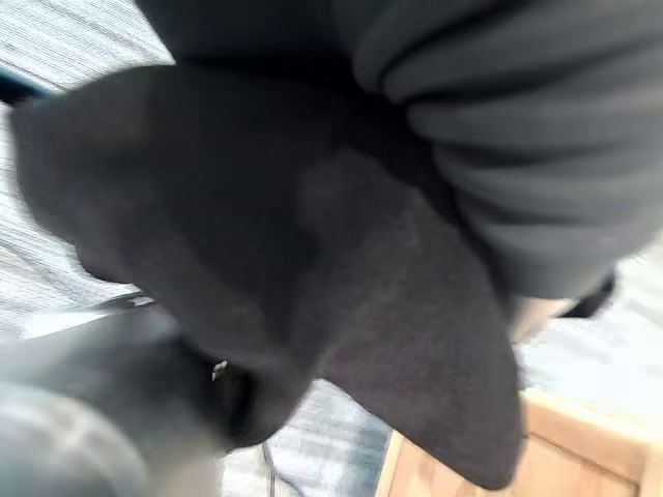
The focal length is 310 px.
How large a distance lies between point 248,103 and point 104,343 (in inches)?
3.22

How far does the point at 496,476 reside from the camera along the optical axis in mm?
106

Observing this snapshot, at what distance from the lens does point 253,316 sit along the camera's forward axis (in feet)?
0.254

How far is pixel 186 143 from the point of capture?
0.077 m

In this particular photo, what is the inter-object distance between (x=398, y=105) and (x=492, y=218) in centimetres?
3.3

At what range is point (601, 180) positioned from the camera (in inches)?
2.30

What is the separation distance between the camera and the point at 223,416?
0.103 m

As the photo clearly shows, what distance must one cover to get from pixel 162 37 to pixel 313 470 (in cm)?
88.1

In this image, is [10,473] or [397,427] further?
[397,427]

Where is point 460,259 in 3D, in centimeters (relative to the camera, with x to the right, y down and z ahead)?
(2.9, 0.0, 7.6)

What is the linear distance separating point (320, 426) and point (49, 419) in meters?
0.768

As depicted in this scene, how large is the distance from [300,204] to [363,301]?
0.091ft

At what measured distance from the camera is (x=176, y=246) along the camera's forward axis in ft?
0.254

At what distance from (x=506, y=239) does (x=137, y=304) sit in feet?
0.408

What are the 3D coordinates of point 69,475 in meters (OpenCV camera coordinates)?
(-0.068, 0.054, 0.077)

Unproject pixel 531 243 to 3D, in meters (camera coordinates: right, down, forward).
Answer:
(0.043, -0.003, 0.070)

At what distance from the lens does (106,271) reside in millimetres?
86

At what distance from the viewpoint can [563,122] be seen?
5.3 centimetres

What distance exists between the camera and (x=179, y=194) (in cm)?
7.7

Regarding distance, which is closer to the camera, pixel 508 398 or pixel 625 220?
pixel 625 220
